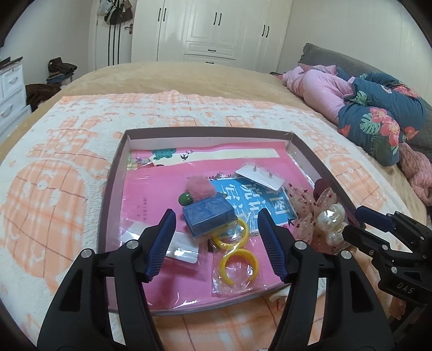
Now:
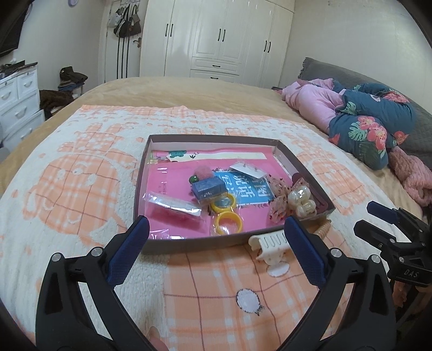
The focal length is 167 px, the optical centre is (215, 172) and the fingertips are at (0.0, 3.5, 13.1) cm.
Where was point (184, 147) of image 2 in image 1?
[172, 144]
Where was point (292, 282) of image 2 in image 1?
[316, 328]
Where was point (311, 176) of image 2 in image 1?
[337, 183]
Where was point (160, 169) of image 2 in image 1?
[140, 178]
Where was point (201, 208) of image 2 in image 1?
[197, 247]
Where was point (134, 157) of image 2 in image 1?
[107, 161]
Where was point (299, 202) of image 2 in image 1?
[332, 227]
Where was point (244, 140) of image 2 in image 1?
[251, 133]
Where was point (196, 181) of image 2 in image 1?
[190, 202]
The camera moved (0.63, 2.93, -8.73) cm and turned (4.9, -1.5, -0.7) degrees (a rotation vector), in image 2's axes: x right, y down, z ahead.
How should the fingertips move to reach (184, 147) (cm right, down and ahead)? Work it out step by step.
Same point in image 1: (172, 144)
Lens distortion: small
Corrected for the turn = (172, 144) rotated by (-4.9, 1.5, 0.7) degrees = (177, 158)
Parallax in y = 158 - 147 = 11 px
Pixels from centre = 158 - 172 = -14 px
Depth = (focal length * move down - pixels from centre * move ahead) / parallax = (167 * 2.93 - (-14) * (-8.73)) / 11 = (489.31 - 122.22) / 11 = 367.09 / 11 = 33.4 cm
Right of the camera: about -6.5 cm
Down from the camera: about -5.0 cm
Offset = (right, down, depth) - fingertips = (-6.5, -5.0, 33.4) - (0.0, 3.5, 13.1) = (-6.5, -8.5, 20.3) cm
If I closed now, would that point be between the fingertips? no
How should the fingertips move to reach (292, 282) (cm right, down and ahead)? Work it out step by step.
Same point in image 1: (316, 328)
Lens distortion: too large to triangulate
Estimated depth: about 15.6 cm
Right of the camera: about 9.5 cm
Down from the camera: about 13.7 cm
Offset = (right, down, depth) - fingertips = (9.5, 13.7, 15.6) - (0.0, 3.5, 13.1) = (9.5, 10.2, 2.5) cm
If I closed now, would that point be between the fingertips? no
